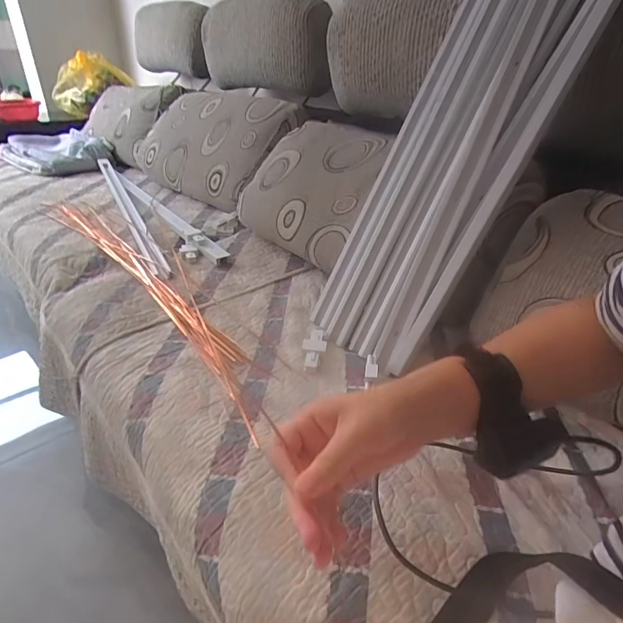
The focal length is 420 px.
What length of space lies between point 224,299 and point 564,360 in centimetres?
52.4

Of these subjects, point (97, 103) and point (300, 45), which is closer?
point (300, 45)

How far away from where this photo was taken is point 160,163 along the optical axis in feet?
3.825

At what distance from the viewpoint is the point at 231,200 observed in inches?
39.37

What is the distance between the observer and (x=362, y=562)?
375 mm

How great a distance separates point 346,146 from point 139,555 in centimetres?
84.0

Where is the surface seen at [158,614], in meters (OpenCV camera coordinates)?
(-0.232, 0.461, 0.640)

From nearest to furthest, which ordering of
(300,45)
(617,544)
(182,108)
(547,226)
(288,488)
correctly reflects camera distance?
(288,488), (617,544), (547,226), (300,45), (182,108)

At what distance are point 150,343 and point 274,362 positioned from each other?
18.7 centimetres

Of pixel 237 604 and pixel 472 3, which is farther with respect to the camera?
pixel 472 3

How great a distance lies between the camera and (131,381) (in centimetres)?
55.9

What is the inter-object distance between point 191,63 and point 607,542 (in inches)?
58.54

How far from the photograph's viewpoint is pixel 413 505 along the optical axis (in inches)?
16.51

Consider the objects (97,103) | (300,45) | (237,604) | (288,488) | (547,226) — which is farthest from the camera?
(97,103)

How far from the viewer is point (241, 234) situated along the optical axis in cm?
93.9

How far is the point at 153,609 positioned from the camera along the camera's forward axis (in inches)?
25.37

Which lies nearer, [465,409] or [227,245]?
[465,409]

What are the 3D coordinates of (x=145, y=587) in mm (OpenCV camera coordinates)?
(-263, 436, 666)

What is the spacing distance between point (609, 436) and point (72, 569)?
82.1 centimetres

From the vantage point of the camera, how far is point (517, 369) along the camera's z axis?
13.36 inches

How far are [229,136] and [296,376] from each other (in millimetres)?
705

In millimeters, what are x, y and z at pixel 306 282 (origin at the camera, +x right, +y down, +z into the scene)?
(-9, -54, 775)

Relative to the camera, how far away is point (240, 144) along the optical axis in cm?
100.1
